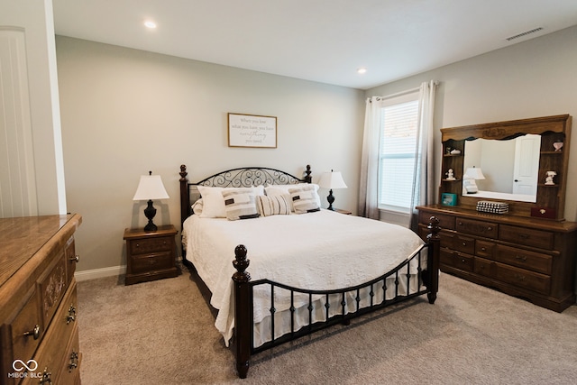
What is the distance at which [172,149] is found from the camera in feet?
11.8

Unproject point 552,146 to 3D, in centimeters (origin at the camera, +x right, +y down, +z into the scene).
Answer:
(270, -47, 287)

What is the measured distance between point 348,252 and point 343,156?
299 centimetres

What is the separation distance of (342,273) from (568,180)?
2.58m

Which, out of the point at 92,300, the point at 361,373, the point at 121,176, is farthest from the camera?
the point at 121,176

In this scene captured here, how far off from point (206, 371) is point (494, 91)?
4.08m

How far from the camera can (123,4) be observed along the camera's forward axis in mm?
2395

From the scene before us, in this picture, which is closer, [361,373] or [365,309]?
[361,373]

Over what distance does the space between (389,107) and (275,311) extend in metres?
3.89

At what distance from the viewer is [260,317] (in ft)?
6.10

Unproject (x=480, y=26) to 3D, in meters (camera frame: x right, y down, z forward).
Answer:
(1.87, -1.62, 2.74)

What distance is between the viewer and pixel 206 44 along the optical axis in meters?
3.19

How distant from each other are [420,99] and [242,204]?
9.63 feet

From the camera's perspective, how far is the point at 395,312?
8.33ft

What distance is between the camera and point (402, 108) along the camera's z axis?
443 centimetres

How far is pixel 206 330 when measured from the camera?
2273mm

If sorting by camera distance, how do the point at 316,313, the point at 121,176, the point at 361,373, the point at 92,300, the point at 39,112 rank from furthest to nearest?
1. the point at 121,176
2. the point at 92,300
3. the point at 316,313
4. the point at 361,373
5. the point at 39,112

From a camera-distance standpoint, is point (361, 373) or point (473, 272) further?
point (473, 272)

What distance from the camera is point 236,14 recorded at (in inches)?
101

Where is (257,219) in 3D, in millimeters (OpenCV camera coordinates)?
(-355, 309, 3205)

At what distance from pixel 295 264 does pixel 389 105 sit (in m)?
3.60

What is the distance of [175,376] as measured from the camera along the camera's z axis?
1.78 meters

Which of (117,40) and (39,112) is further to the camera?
(117,40)
